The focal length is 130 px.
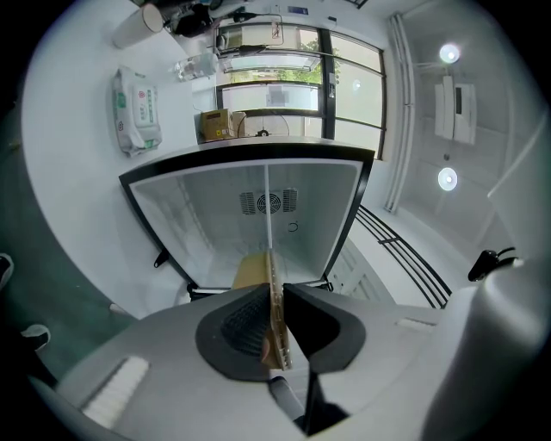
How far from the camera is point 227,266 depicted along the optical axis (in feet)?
1.446

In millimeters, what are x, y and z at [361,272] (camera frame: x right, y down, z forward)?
(1291, 820, 1675)

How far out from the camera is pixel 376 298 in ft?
4.309

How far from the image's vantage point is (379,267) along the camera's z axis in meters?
1.398

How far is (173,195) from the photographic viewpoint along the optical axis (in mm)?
279

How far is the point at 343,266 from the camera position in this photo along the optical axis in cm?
221.6

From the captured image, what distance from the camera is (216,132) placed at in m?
1.943

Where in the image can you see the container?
(272,320)

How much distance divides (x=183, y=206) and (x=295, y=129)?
2.971 meters

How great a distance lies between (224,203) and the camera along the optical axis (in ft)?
1.410

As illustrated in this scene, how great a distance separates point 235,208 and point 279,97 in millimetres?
3028

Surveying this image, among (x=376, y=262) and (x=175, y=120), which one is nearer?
(x=175, y=120)

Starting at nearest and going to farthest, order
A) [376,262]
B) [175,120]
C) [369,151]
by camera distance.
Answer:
[369,151]
[175,120]
[376,262]

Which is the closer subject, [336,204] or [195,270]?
[336,204]

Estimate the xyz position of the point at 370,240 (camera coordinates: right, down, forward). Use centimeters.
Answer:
(157.4, 37.0, 186.2)

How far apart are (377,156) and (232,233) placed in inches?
160.06

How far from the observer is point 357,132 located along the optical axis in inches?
97.50

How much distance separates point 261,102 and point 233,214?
296.8 cm
